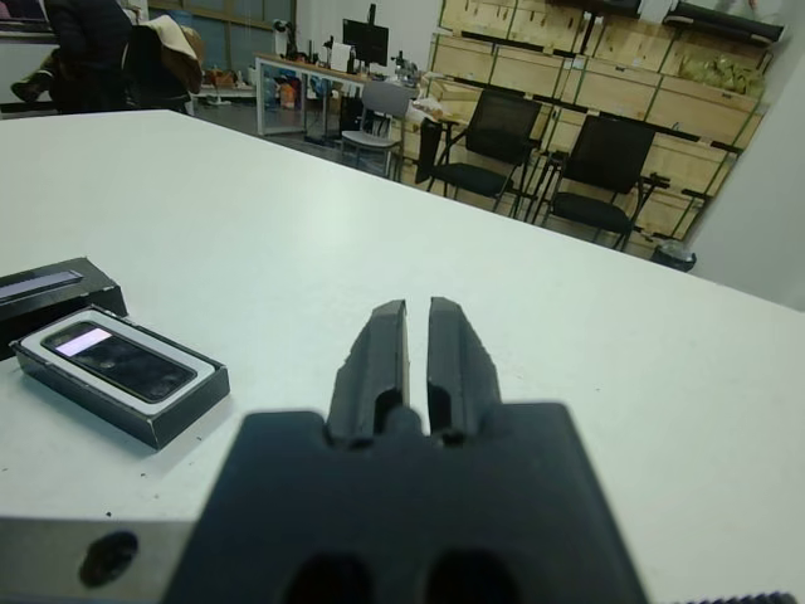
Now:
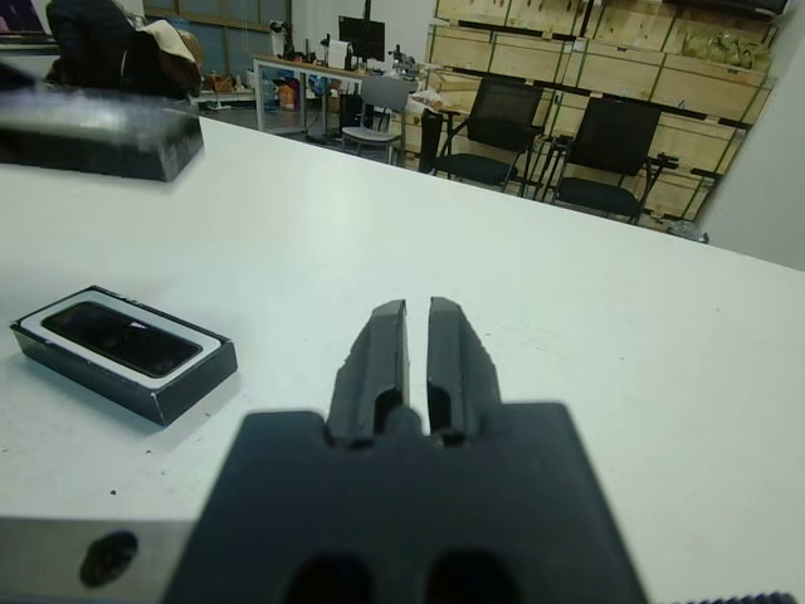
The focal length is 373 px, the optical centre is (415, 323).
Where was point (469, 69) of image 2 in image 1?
[470, 80]
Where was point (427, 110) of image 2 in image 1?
[426, 118]
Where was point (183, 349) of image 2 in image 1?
[178, 373]
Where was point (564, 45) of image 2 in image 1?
[564, 62]
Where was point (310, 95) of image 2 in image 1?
[311, 95]
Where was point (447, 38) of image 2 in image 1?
[449, 47]
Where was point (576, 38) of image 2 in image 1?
[576, 55]
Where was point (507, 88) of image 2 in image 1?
[507, 101]
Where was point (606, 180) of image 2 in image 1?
[599, 196]
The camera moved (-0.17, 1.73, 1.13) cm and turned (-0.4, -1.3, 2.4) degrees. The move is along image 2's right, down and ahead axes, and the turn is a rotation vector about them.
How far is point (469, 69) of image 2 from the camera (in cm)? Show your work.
Same point in image 1: (470, 80)
Lens distortion: small
With the camera's turn undone = (470, 80) rotated by (0.4, 1.3, -2.4) degrees = (469, 73)
Parallax in y = 73 - 69 = 4 px, too small to triangulate
Depth ≈ 271.1 cm
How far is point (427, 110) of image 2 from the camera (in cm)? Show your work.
Same point in image 1: (426, 118)
Lens distortion: small
With the camera's turn undone = (426, 118) rotated by (0.4, 1.3, -2.4) degrees = (426, 114)
Parallax in y = 114 - 110 = 4 px, too small to triangulate
Depth ≈ 232.0 cm
